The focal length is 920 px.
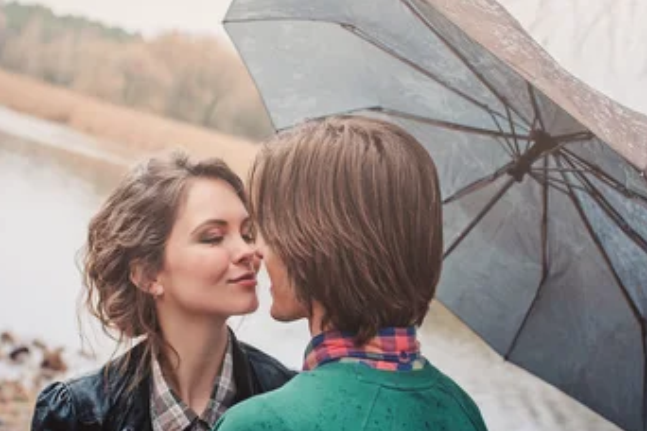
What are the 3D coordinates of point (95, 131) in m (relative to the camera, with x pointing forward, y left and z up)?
(3.26, 0.82, 0.30)

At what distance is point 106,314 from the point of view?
1.62 m

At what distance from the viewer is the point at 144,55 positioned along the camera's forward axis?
328 centimetres

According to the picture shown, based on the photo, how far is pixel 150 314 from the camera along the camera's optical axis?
1.56 metres

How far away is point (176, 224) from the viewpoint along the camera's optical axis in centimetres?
150

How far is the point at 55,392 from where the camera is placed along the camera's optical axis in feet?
4.74

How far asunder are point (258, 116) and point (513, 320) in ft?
5.21

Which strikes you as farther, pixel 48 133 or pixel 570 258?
pixel 48 133

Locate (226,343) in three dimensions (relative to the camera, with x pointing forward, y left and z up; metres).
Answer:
(1.56, 0.17, -0.22)

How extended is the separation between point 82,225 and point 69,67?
573 millimetres

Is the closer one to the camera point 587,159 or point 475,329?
point 587,159

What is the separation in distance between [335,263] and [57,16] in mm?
2479

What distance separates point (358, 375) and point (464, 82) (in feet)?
2.21

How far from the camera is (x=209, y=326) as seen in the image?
59.5 inches

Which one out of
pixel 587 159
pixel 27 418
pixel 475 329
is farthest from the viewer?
pixel 27 418

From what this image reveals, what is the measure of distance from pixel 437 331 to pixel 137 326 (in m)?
1.75

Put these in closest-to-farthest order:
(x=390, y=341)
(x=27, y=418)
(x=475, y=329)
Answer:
(x=390, y=341) → (x=475, y=329) → (x=27, y=418)

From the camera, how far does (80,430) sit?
1.42 metres

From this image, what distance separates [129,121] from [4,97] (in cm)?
45

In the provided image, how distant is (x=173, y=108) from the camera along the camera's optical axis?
3269 millimetres

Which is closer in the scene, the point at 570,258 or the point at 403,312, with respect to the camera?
the point at 403,312

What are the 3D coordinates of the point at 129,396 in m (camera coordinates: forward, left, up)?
(1.45, 0.31, -0.29)

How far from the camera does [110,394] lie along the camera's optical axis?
4.78ft
